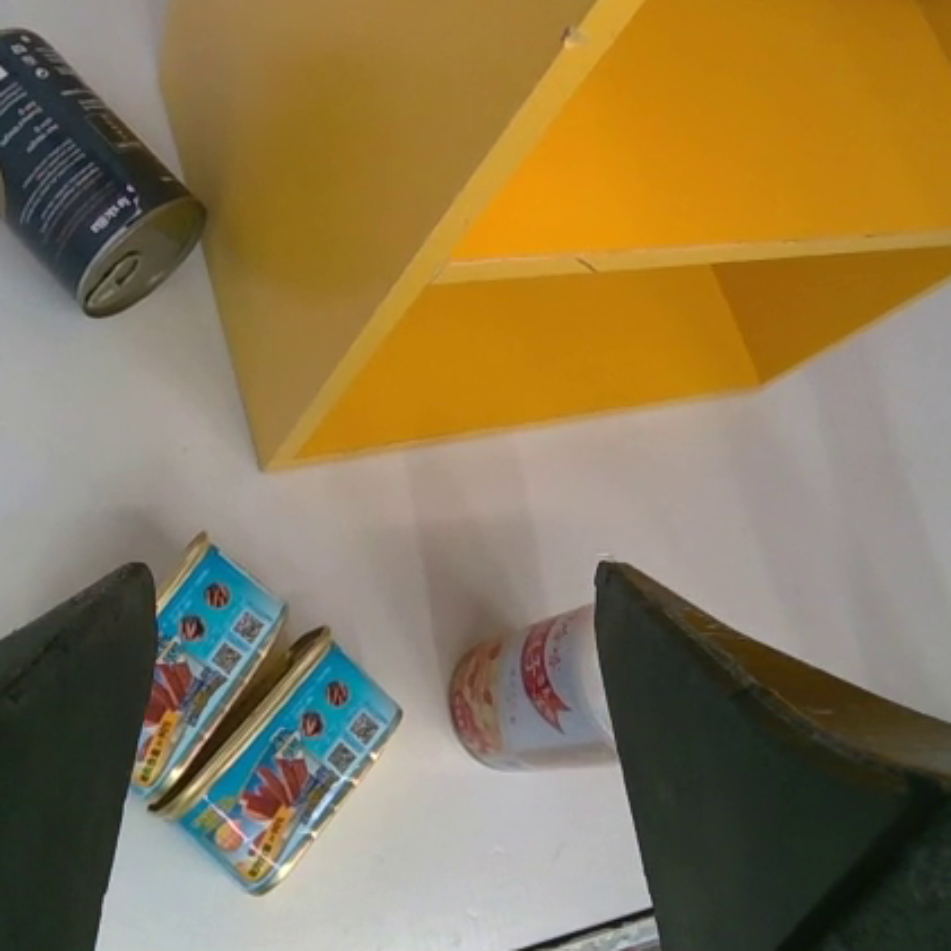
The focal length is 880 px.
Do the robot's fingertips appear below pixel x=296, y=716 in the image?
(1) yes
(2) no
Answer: 2
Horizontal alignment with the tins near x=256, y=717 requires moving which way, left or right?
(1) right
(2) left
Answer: 2
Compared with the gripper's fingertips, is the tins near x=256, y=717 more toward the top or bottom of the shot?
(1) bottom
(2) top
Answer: 1
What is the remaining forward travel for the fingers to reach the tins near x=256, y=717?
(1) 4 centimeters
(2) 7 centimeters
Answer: 2
